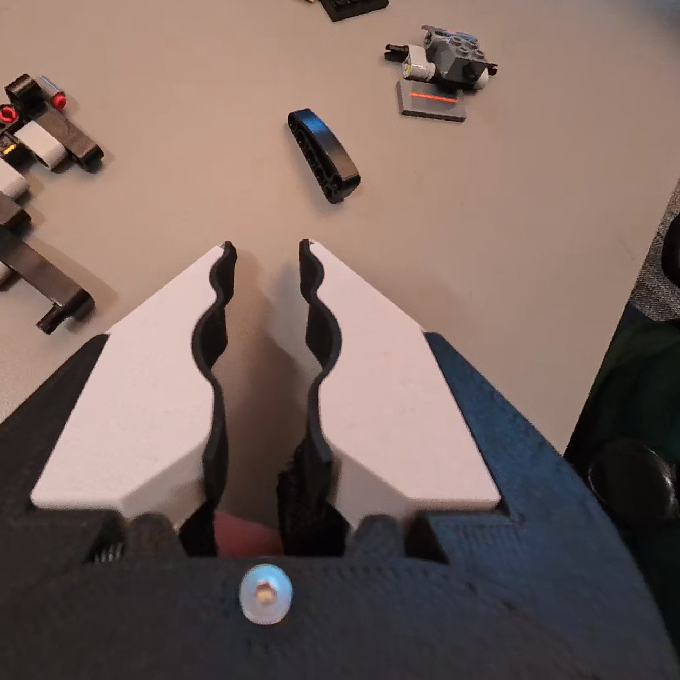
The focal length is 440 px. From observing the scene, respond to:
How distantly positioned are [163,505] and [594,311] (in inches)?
7.97

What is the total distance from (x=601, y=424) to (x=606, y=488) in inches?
2.05

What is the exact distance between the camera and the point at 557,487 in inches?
2.89

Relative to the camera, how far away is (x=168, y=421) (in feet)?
0.24

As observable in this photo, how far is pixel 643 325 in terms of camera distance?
342mm

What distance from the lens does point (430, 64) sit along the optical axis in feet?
0.62

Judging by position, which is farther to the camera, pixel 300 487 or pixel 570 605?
pixel 300 487

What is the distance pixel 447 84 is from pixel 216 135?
0.11 metres

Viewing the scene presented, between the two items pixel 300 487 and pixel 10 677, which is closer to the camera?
pixel 10 677

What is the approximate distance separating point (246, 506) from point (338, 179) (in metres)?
0.12

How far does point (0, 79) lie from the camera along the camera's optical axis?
0.12 m

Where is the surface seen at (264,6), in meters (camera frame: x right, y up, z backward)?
(-0.033, 0.143, -0.169)

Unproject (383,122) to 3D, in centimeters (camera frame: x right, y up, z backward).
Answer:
(1.7, 9.4, -18.4)

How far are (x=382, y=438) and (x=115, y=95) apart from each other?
0.494 feet

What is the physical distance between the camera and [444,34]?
19.0 cm

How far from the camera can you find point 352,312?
0.10m

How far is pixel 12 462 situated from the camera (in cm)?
6.2

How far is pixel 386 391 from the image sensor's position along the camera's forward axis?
3.31 inches

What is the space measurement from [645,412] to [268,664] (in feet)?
0.82

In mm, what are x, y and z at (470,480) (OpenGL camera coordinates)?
(18, -20, -72)
